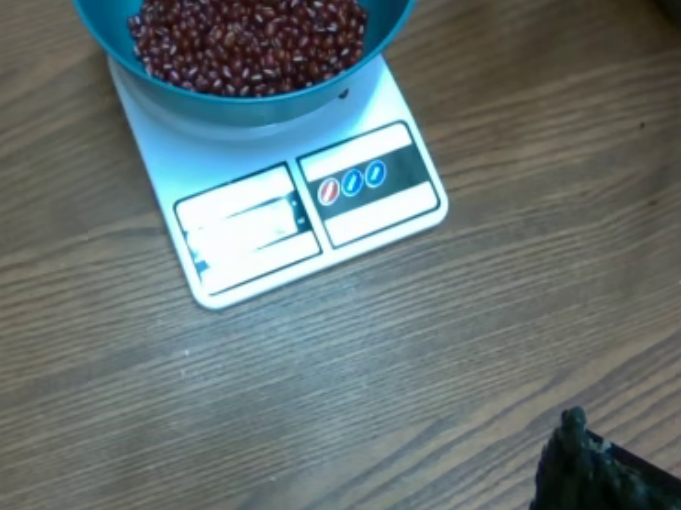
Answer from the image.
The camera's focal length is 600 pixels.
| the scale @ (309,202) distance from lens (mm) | 331 |
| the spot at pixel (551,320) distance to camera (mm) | 353 |
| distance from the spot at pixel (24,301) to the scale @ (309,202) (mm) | 167 |
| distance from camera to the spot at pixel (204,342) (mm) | 322 |
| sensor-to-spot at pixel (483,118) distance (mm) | 379 |
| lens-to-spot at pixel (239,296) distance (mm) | 317 |
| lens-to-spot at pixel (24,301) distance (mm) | 312 |
